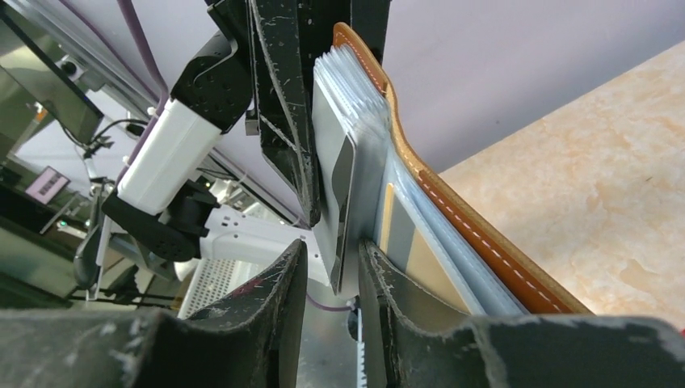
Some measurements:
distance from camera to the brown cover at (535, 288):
7.8 centimeters.
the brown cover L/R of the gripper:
Right.
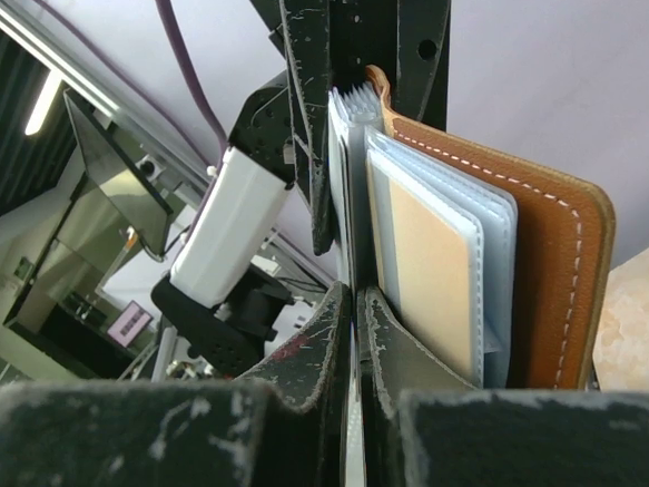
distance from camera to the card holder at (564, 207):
7.6 centimeters.
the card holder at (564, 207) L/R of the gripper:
Right.
